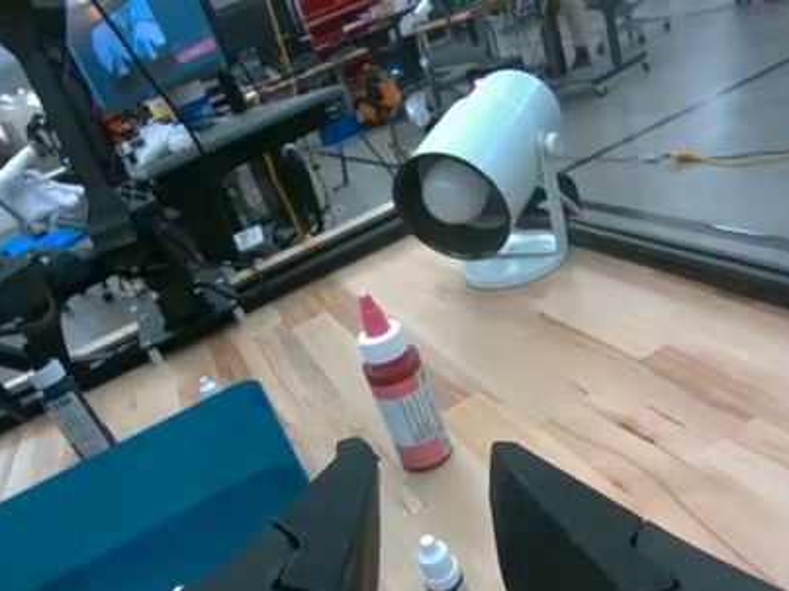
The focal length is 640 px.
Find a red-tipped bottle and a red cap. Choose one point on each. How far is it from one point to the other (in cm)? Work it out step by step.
Red-tipped bottle: at (396, 372), depth ≈ 37.0 cm
Red cap: at (369, 312), depth ≈ 36.7 cm
Offset in the image plane ≈ 3.8 cm
Depth offset = 37.0 - 36.7 = 0.3 cm
Total distance = sqrt(offset in the image plane^2 + depth offset^2) = sqrt(3.8^2 + 0.3^2) = 3.8 cm
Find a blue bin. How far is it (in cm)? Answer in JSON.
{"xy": [139, 519], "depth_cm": 44.8}
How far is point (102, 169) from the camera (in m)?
0.650
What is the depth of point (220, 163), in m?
1.272
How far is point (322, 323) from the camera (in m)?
0.660
